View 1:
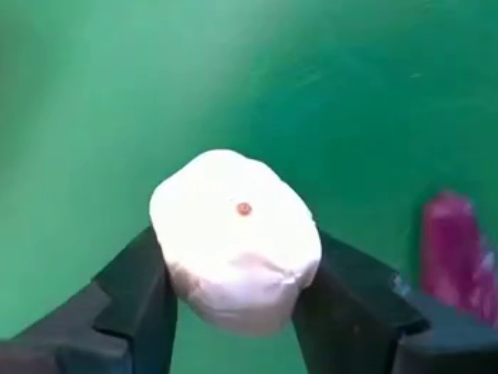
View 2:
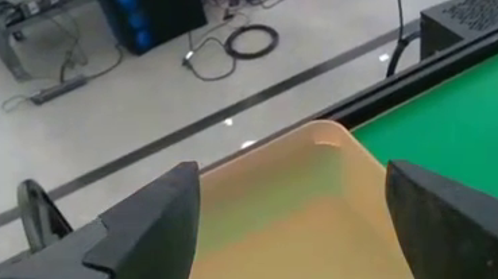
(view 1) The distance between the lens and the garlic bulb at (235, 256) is 0.084 meters.
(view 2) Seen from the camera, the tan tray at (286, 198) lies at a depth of 0.331 meters.
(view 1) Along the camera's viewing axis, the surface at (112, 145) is 0.143 meters out.
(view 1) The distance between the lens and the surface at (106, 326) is 0.060 meters.
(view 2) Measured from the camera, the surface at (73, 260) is 0.062 meters away.
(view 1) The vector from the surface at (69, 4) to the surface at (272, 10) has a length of 0.061 meters.
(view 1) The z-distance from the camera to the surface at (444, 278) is 0.136 meters.
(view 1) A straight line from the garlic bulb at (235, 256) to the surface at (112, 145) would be 0.076 meters long.
